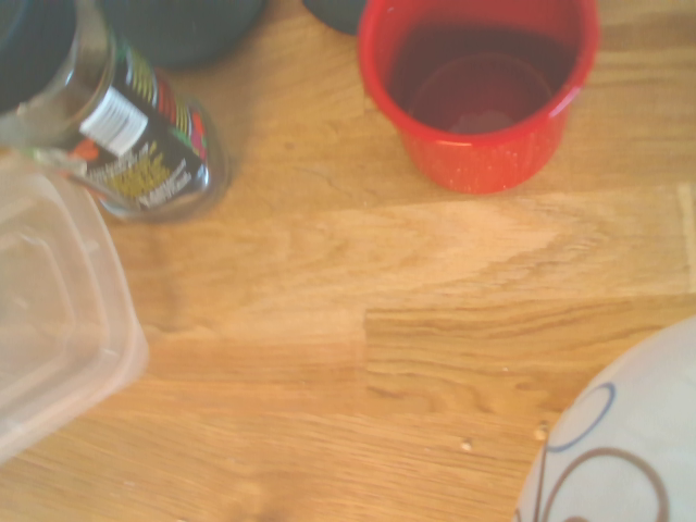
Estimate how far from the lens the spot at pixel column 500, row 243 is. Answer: 31.7 cm.
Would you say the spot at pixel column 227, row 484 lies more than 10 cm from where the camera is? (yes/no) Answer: Yes.
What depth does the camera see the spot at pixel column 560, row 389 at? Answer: 29.7 cm.
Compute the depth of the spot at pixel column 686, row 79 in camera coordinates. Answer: 31.6 cm.
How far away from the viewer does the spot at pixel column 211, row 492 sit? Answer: 31.6 cm.
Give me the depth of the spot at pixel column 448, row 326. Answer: 31.3 cm.
